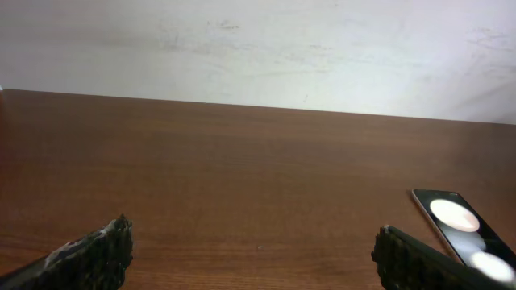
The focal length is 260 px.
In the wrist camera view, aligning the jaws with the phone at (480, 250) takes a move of 26.0 centimeters to the right and 17.0 centimeters down.
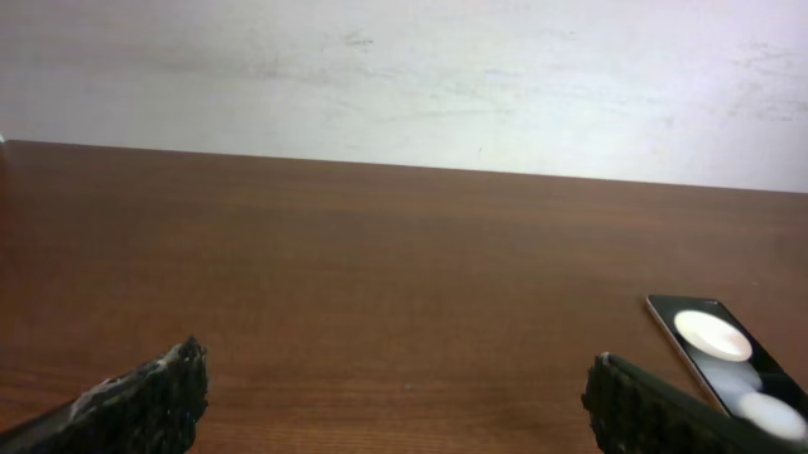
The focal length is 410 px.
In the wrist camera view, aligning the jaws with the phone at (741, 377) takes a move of 25.9 centimeters to the right and 16.8 centimeters down.
